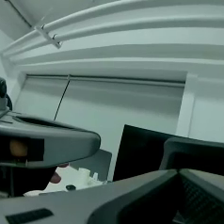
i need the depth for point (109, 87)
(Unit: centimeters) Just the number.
183.3
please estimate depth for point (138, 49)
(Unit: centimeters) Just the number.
136.6
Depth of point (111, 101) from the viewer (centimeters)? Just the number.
174.0
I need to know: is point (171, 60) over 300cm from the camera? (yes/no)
no
